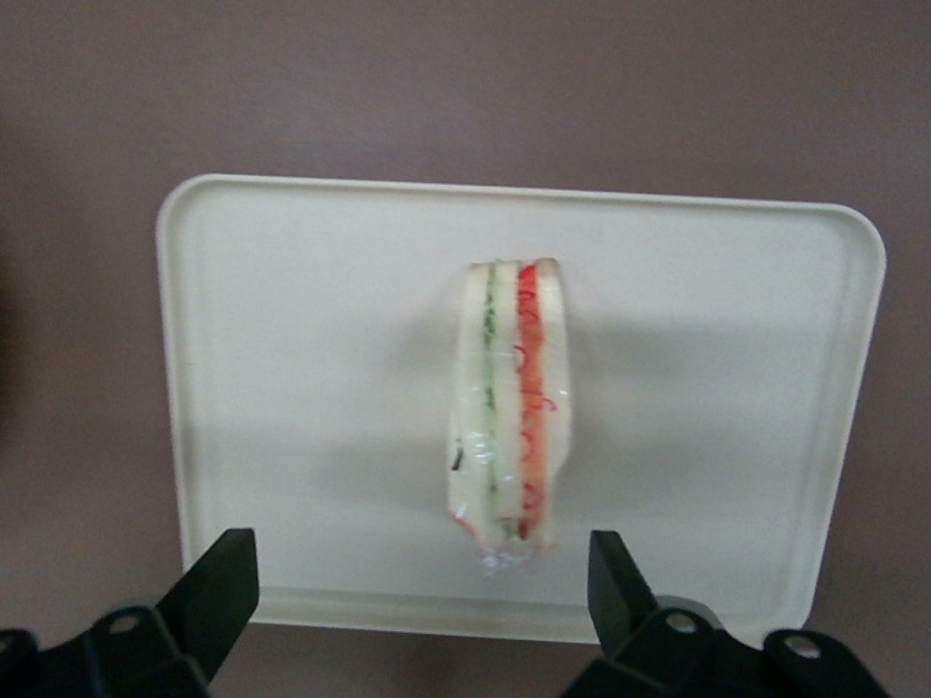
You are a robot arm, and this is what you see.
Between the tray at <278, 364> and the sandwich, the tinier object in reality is the sandwich.
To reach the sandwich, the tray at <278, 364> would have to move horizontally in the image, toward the right.
